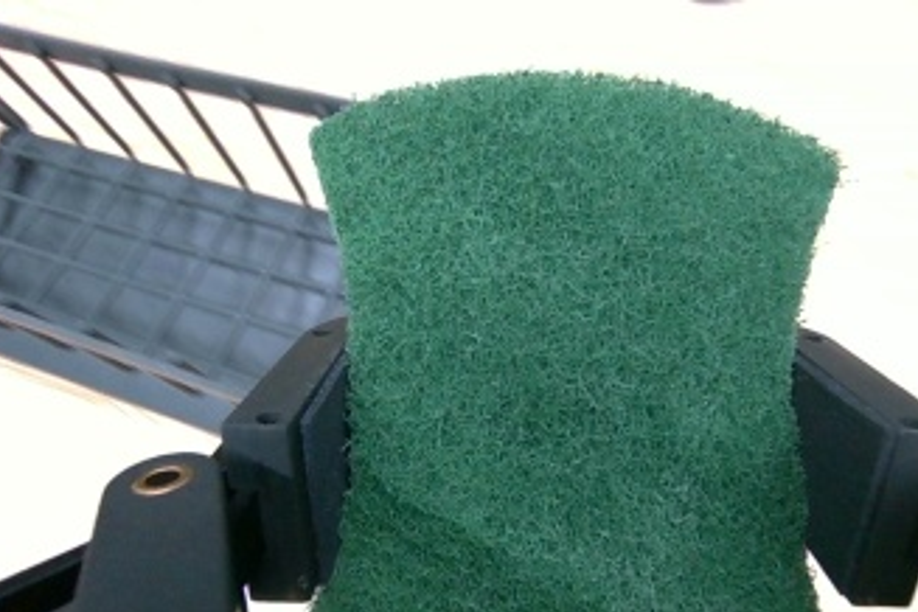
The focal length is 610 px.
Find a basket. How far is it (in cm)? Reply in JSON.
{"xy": [127, 262], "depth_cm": 24.9}
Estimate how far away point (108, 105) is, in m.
0.327
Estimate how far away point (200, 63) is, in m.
0.334
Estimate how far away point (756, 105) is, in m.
0.296
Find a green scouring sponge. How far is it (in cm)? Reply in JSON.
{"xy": [579, 214], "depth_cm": 6.9}
